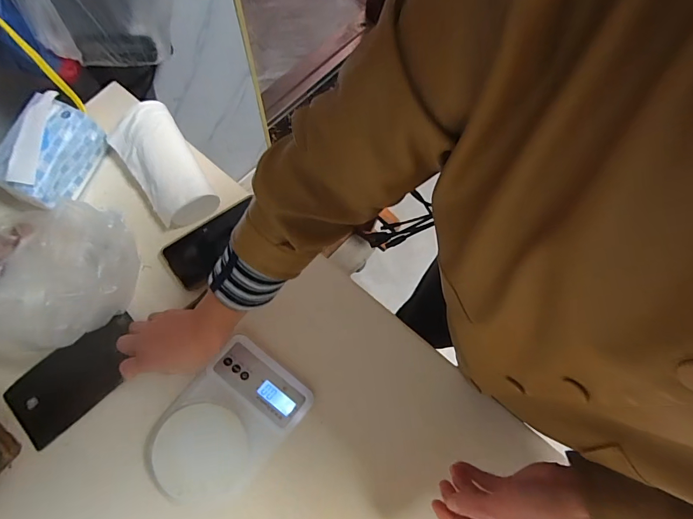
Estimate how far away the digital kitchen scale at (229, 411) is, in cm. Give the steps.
Endpoints: (276, 362), (165, 496)
True span ≈ 22.5 cm
Span in the image = √((276 − 165)² + (496 − 362)²) = 174 px
Focal length ≈ 390 px
Depth = focal length × true span ÷ span in the image = 390 × 22.5 ÷ 174 = 50.4 cm
